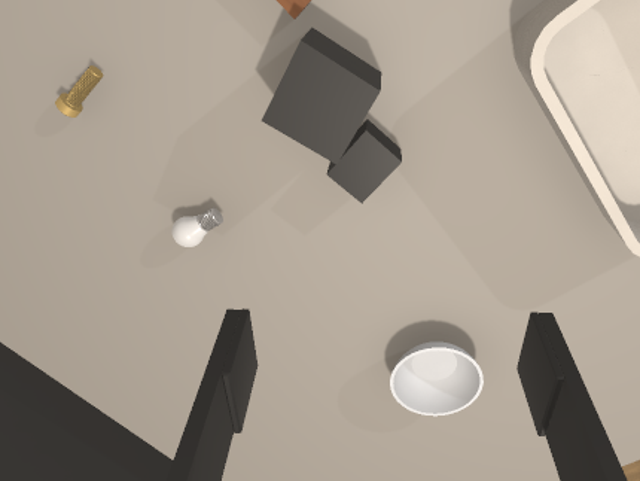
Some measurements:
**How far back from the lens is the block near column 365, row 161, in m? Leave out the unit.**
0.365

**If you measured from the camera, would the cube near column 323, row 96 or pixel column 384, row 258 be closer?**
cube near column 323, row 96

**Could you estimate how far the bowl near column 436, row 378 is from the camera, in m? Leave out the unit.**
0.482

